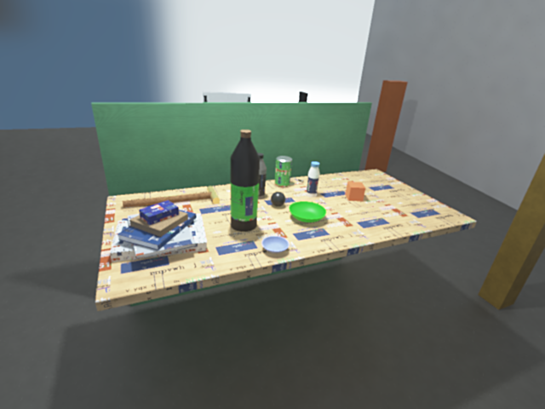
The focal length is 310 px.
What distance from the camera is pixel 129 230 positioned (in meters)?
0.85

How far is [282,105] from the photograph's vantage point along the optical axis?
4.630 ft

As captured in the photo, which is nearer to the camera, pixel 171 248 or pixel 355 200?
pixel 171 248

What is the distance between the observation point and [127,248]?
2.695 feet

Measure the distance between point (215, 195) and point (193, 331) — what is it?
0.72 meters

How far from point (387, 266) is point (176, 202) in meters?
1.46

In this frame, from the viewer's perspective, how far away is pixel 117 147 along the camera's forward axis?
1222 mm

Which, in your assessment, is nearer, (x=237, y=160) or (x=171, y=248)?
(x=171, y=248)

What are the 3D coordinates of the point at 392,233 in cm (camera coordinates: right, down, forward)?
(39.9, 9.8, 103.0)

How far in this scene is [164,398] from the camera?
1178 millimetres

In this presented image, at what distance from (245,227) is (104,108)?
2.324 feet

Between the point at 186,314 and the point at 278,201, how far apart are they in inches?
32.95

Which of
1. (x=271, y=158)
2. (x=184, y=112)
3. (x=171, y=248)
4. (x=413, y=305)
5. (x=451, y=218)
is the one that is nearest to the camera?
(x=171, y=248)

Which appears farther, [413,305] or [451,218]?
[413,305]

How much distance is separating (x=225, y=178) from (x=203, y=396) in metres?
0.91

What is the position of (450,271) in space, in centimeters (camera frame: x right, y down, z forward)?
(115.4, 43.2, 199.9)

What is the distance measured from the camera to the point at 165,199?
110.9cm

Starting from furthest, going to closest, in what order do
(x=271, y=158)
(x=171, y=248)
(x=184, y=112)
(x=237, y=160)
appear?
1. (x=271, y=158)
2. (x=184, y=112)
3. (x=237, y=160)
4. (x=171, y=248)

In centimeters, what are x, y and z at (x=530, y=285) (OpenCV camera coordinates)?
(160.9, 50.1, 192.4)

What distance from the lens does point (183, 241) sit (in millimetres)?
847

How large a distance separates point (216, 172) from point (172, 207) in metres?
0.57

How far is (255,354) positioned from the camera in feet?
4.49

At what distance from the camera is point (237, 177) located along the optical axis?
35.65 inches
